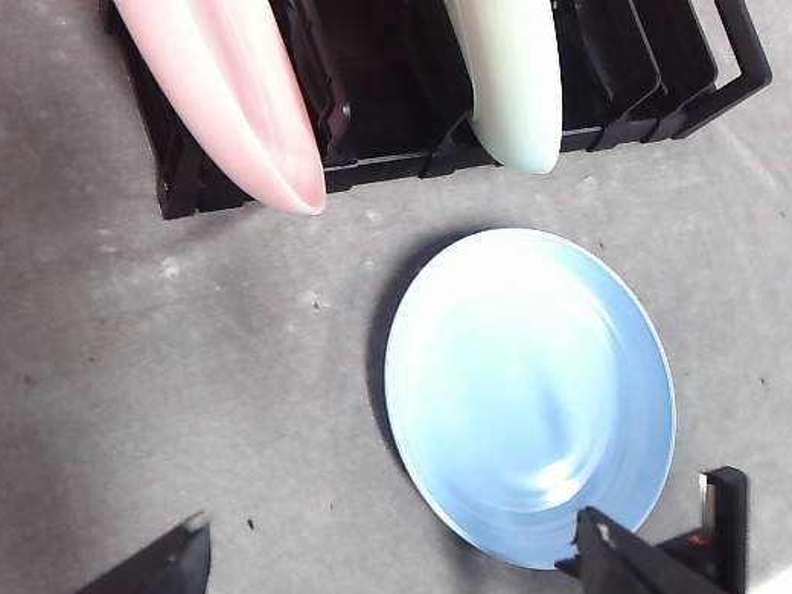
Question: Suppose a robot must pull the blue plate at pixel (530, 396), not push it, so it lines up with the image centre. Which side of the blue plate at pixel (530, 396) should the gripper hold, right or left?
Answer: left

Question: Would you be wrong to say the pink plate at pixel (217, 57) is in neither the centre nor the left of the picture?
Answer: yes

